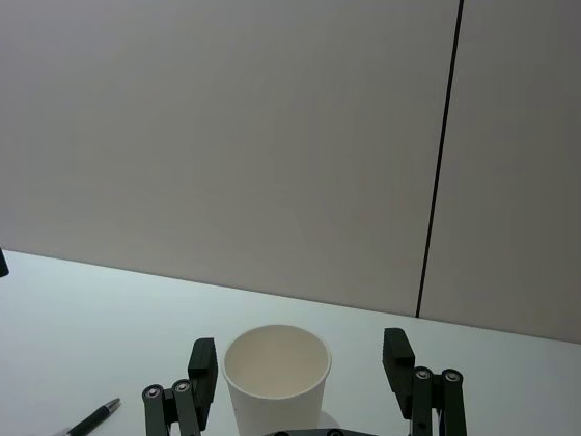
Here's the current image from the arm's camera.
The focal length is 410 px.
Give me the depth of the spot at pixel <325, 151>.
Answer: 0.514 m.
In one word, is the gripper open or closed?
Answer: Open
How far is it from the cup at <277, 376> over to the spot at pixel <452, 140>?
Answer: 0.318 m.
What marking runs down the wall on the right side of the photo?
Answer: A thin, dark, slightly slanted line runs down the wall.
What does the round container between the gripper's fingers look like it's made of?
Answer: Paper or plastic
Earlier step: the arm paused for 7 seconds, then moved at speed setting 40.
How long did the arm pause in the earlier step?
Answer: 7 seconds
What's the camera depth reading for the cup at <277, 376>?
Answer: 0.374 m.
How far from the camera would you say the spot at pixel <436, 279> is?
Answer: 0.534 m.
